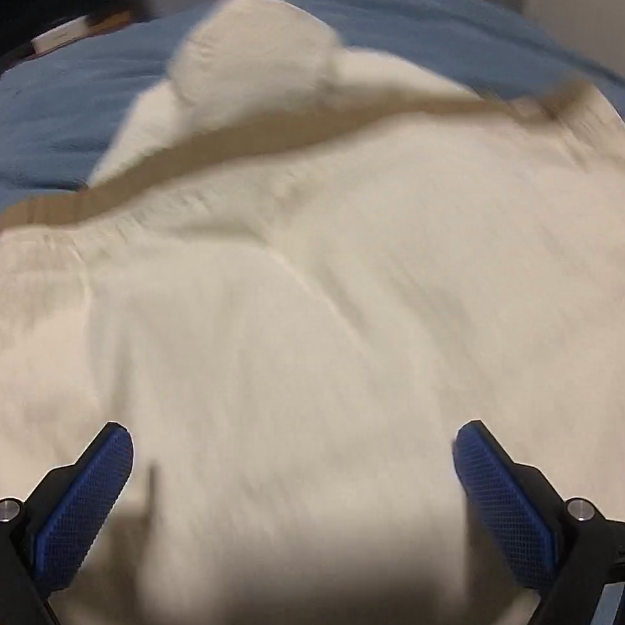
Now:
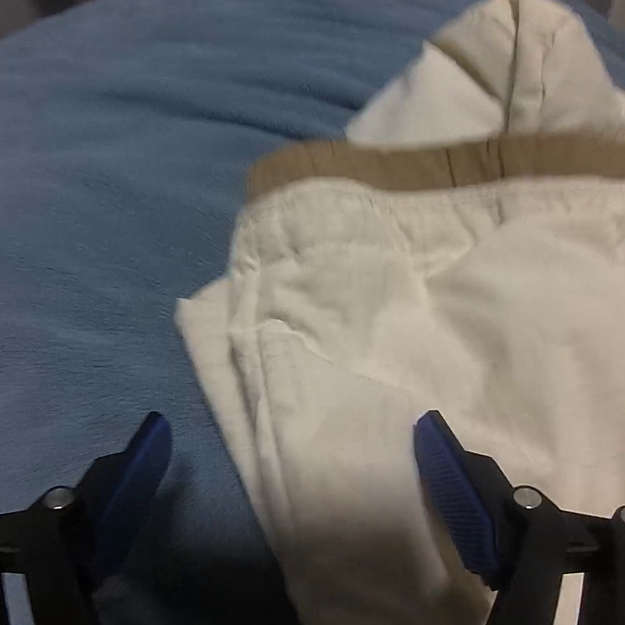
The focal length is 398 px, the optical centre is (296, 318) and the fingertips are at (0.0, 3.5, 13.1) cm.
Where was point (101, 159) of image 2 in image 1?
out of view
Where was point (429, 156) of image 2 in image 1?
[106, 187]
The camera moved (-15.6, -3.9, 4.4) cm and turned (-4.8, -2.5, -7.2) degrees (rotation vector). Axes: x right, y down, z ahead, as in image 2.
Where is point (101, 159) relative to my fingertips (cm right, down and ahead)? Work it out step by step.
In image 1: out of view, so can't triangulate
Estimated depth ≈ 21.6 cm
Right of the camera ≈ -12.4 cm
Down from the camera ≈ -10.1 cm
From the fingertips = (right, down, depth) − fingertips = (-12.4, -10.1, 21.6) − (0.0, 3.5, 13.1) = (-12.4, -13.6, 8.5) cm
If I closed now, would that point be between the fingertips? no
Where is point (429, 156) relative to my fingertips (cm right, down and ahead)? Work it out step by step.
In image 1: (106, 187)
Lens distortion: too large to triangulate
Estimated depth ≈ 16.5 cm
Right of the camera ≈ 6.1 cm
Down from the camera ≈ -7.4 cm
From the fingertips = (right, down, depth) − fingertips = (6.1, -7.4, 16.5) − (0.0, 3.5, 13.1) = (6.1, -10.9, 3.4) cm
If I closed now, would that point be between the fingertips? no
